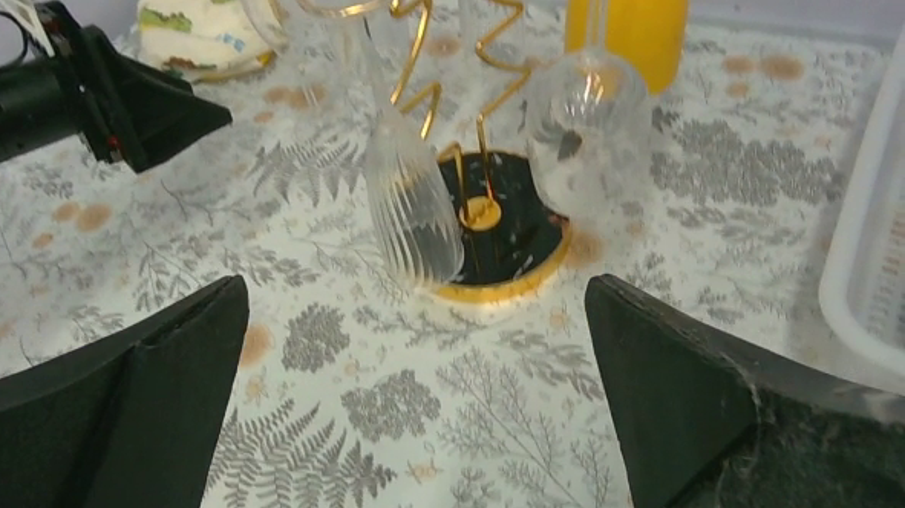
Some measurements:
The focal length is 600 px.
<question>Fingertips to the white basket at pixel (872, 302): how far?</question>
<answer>Roughly 429 millimeters</answer>
